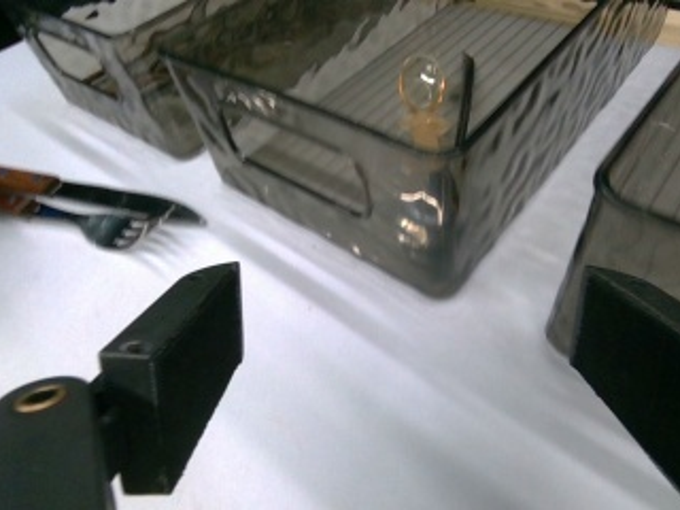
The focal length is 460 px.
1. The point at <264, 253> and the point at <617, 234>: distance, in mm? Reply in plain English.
The point at <264, 253> and the point at <617, 234> sit about 151 mm from each other.
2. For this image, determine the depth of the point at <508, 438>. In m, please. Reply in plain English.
Relative to the camera, the point at <508, 438> sits at a depth of 0.150 m.
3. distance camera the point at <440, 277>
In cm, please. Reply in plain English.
The point at <440, 277> sits 18.0 cm from the camera.
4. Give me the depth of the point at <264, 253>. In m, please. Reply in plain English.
Measured from the camera, the point at <264, 253> is 0.221 m away.
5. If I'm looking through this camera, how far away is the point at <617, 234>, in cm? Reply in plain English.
The z-distance from the camera to the point at <617, 234> is 11.4 cm.
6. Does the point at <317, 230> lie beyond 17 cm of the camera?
Yes.
